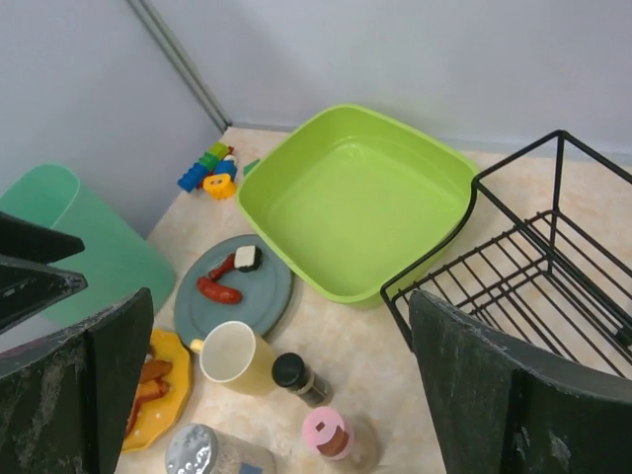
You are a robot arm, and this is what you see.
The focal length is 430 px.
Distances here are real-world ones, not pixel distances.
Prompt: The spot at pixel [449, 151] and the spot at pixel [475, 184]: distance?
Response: Looks like 270 mm.

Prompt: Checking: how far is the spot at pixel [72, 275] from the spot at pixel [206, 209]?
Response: Close to 559 mm.

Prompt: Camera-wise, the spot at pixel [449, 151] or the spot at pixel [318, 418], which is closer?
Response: The spot at pixel [318, 418] is nearer the lens.

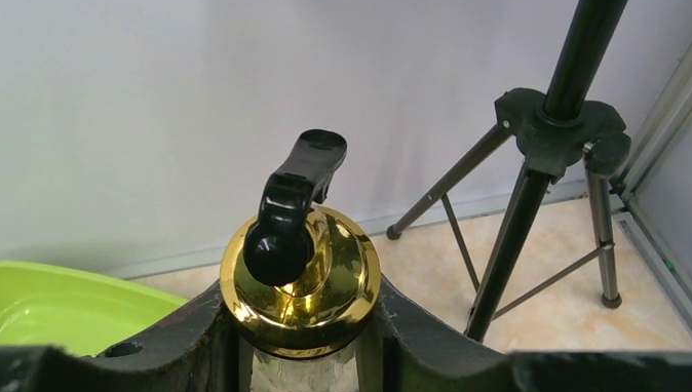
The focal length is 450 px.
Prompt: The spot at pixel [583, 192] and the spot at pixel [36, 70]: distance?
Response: Looks like 641 mm.

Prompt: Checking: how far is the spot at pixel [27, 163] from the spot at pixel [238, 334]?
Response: Close to 458 mm.

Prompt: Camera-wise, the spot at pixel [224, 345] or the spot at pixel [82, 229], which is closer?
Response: The spot at pixel [224, 345] is nearer the lens.

